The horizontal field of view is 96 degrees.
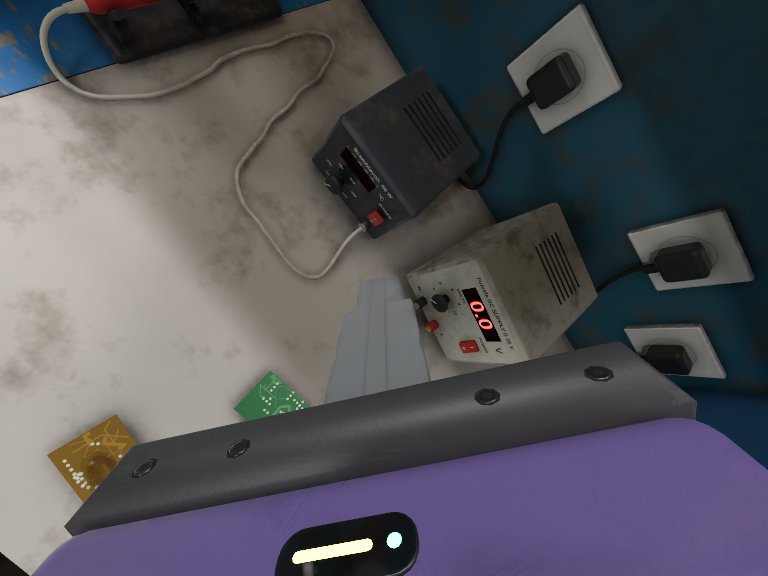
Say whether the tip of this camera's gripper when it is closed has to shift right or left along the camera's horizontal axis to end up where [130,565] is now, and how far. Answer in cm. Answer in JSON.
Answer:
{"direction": "left", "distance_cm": 3.7}

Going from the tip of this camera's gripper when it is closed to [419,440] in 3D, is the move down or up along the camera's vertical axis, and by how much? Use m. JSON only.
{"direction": "down", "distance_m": 0.021}

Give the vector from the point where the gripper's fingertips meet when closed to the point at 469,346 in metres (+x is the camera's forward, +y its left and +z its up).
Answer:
(0.198, -0.095, -0.059)

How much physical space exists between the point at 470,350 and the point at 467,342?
1.0 centimetres

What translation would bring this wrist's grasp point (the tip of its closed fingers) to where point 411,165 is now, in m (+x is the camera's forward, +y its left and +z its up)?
(0.154, -0.027, 0.125)

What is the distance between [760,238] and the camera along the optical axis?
32.8 cm

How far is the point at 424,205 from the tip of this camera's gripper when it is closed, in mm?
183

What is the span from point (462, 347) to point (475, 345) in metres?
0.02

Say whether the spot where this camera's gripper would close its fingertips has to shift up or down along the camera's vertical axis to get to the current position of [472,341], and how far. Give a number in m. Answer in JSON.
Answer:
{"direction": "down", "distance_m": 0.053}

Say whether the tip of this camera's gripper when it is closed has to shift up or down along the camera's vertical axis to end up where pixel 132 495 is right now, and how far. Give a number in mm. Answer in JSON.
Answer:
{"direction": "down", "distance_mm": 34}

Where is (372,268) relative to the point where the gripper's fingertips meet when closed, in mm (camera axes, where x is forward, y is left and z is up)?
(227, 14, 29)

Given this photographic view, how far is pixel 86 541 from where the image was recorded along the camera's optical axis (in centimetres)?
5.7

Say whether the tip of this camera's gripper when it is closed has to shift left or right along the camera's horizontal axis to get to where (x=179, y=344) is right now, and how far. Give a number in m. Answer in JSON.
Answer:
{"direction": "left", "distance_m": 0.181}

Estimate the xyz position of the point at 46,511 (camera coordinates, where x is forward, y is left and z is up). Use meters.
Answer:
(0.254, 0.247, -0.164)

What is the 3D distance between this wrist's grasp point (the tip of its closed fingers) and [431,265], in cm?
21.7

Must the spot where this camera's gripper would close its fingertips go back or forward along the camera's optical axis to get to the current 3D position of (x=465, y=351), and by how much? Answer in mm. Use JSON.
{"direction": "forward", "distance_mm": 206}

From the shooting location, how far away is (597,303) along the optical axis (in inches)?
19.41

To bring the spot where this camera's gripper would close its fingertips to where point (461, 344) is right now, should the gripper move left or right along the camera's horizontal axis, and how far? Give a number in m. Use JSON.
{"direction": "right", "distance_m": 0.087}

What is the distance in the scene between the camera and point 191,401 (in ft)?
1.01

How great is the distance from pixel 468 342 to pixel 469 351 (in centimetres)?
1.2
